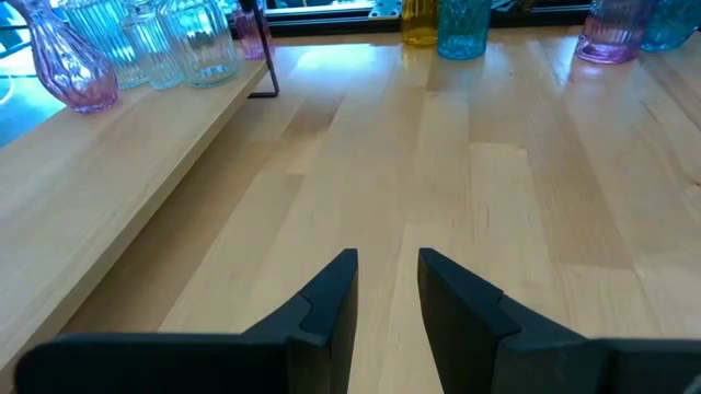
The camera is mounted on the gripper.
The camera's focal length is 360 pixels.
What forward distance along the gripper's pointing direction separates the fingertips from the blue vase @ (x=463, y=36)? The axial distance from the jaws to the blue vase @ (x=463, y=36) is 0.388 m.
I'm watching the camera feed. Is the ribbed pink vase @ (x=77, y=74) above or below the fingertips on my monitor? The ribbed pink vase @ (x=77, y=74) appears above the fingertips in the photo.
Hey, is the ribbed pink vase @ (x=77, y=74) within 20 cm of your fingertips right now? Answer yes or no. No.
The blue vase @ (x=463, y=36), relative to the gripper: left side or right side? Relative to the end effector, the blue vase @ (x=463, y=36) falls on the right.
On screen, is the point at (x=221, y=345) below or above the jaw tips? In the frame, the point at (x=221, y=345) is below the jaw tips.
